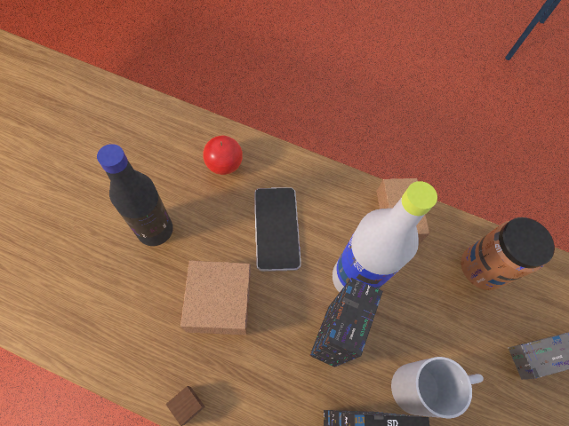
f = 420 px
**Find the real distance, not the image one, between the mug seen at x=434, y=387 and the phone seen at x=276, y=230.
[a] 26.4 inches
[b] 13.2 inches**
b

**Find the real distance, not the image one, between the cube seen at x=185, y=406 and the surface at x=359, y=235.
[a] 12.8 inches
[b] 20.9 inches**
a

**Find the real distance, not the image one, between the box seen at x=216, y=297 and the surface at x=266, y=116.
[a] 111.2 inches
[b] 57.4 inches**
b

**Find the real distance, not the image one, between the surface at x=416, y=371 and the surface at x=264, y=311.
[a] 46.3 inches
[b] 9.3 inches
[c] 15.9 inches
[d] 27.1 inches**
b

**Find the real distance, not the image one, between the surface at x=534, y=240 and the surface at x=421, y=354.
[a] 4.5 inches
[b] 9.1 inches**
b

**What's the distance to the cube seen at x=185, y=406 from the camera position?
[a] 22.0 inches
[b] 11.0 inches**
a

**the depth at the phone seen at x=276, y=230?
[a] 39.1 inches
[b] 27.5 inches**
b

